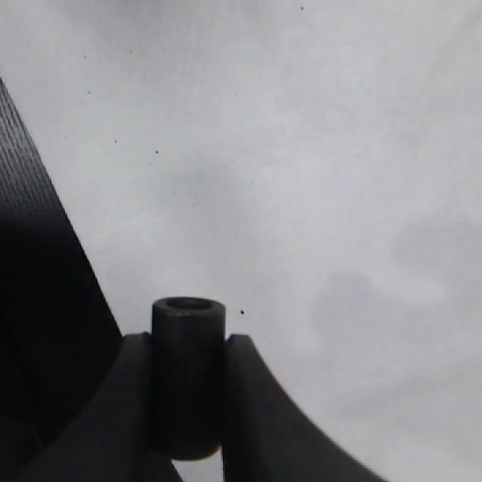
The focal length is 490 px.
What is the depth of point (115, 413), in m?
0.082
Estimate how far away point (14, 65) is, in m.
0.275
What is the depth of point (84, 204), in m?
0.281
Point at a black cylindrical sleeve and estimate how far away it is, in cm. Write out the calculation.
Location: (188, 382)
Endpoints: (186, 460), (188, 297)
Span in the image = sqrt((188 - 186)^2 + (460 - 297)^2) = 163 px
True span: about 3.5 cm
Depth = focal length * true span / span in the image = 490 * 3.5 / 163 = 10.5 cm
